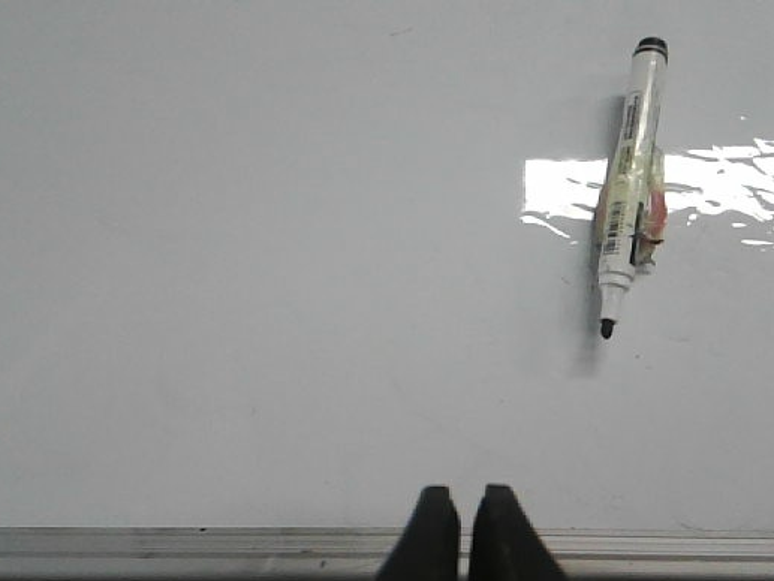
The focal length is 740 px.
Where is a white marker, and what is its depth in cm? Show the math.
Position in the image: (634, 193)
Edge pixels: (604, 187), (663, 188)
Span in the image = √((663 - 604)² + (188 - 187)²) = 59 px
Real span ≈ 2.5 cm
Depth = focal length · real span / span in the image = 740 · 2.5 / 59 = 31.4 cm
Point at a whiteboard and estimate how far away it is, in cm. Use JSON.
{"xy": [291, 231], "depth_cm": 32.5}
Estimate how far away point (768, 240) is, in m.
0.321
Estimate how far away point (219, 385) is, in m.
0.304
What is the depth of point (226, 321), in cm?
31.2
